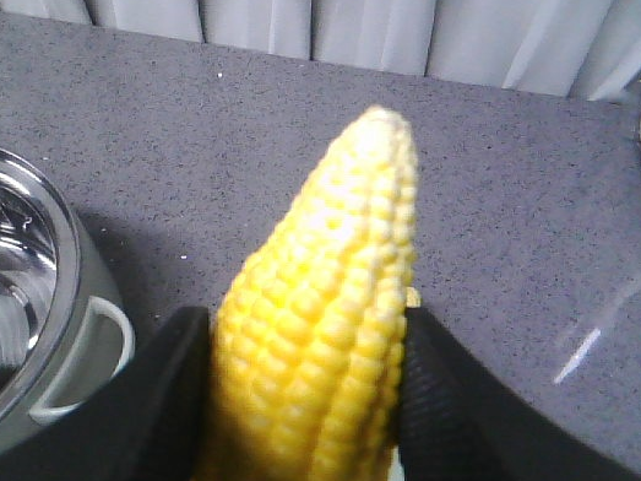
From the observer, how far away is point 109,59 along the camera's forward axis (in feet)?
2.178

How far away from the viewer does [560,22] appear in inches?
22.40

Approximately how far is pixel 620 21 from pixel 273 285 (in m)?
0.586

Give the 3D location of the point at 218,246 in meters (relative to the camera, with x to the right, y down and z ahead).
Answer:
(-0.088, 0.005, 0.519)

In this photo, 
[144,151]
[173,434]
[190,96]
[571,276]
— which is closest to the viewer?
[173,434]

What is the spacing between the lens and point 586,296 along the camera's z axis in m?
0.488

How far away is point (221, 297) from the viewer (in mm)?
490

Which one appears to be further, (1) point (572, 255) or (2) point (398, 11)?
(2) point (398, 11)

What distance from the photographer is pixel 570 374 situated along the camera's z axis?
0.453m

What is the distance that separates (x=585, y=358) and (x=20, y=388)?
37.7 cm

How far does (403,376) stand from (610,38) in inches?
22.84

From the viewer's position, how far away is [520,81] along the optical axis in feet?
2.039

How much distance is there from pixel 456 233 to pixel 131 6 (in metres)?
0.419

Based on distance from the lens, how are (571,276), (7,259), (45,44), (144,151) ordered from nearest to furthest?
(7,259)
(571,276)
(144,151)
(45,44)

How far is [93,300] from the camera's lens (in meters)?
0.355

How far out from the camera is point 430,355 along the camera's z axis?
98mm

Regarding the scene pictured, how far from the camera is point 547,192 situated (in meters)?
0.548

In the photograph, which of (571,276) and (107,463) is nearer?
(107,463)

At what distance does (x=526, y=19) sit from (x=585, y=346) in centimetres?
31.5

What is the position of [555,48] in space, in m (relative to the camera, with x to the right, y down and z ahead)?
(0.228, -0.187, 0.588)

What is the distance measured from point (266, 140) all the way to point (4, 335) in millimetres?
284

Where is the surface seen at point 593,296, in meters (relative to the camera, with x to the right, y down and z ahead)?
(0.214, 0.043, 0.487)
